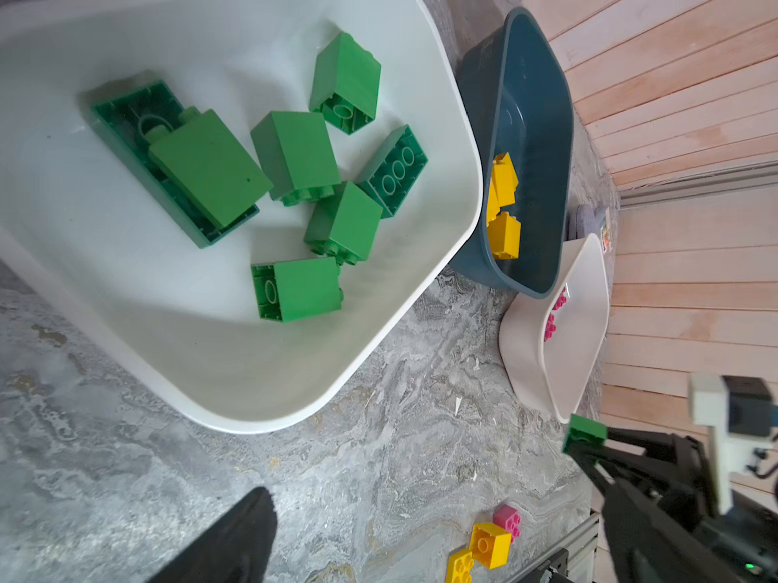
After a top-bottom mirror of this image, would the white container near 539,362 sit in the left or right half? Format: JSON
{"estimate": "right"}
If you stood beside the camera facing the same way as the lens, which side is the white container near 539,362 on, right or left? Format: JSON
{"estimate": "right"}
